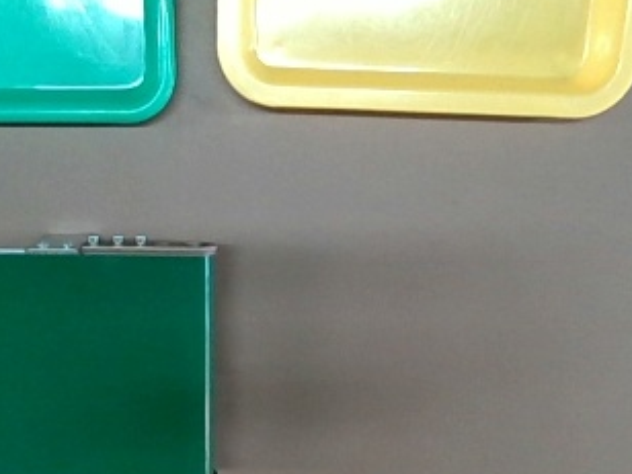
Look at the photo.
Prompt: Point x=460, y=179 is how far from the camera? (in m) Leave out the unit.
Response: 0.556

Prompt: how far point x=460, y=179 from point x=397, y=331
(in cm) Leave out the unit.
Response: 11.4

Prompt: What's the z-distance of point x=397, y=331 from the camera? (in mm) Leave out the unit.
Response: 569

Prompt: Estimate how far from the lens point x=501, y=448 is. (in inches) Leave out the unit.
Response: 23.2

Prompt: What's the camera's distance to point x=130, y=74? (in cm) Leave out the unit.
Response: 52.7

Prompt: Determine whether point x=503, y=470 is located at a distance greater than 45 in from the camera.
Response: no

